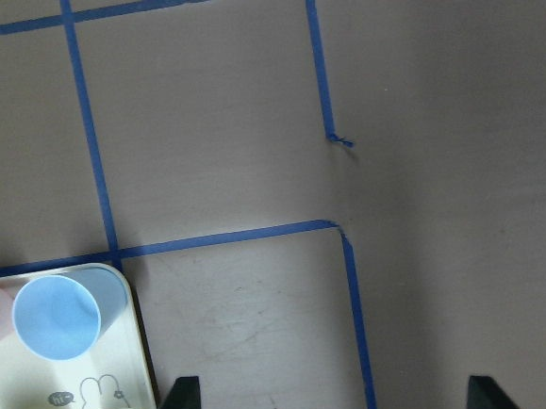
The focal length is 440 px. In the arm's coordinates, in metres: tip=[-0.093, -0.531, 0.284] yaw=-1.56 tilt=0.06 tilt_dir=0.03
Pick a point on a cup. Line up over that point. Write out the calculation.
Cup: at (63, 311)
Where the gripper would land: (319, 266)
Error right in the image ≈ -0.255 m
Error up in the image ≈ -0.036 m
Image right, in the arm's axes = (cos(yaw), sin(yaw)) = (cos(-1.56), sin(-1.56)) = (0.011, -1.000)
Image up, in the arm's axes = (-sin(yaw), cos(yaw)) = (1.000, 0.011)
Move = error right × image right + error up × image up = -0.255 × (0.011, -1.000) + (-0.036) × (1.000, 0.011) = (-0.039, 0.255) m
Goal = tip + move = (-0.093, -0.531) + (-0.039, 0.255) = (-0.132, -0.276) m
Length of the move = √((-0.039)² + 0.255²) = 0.258 m
Lined up to begin with (within 0.02 m)? 0.258 ≥ 0.02, so no
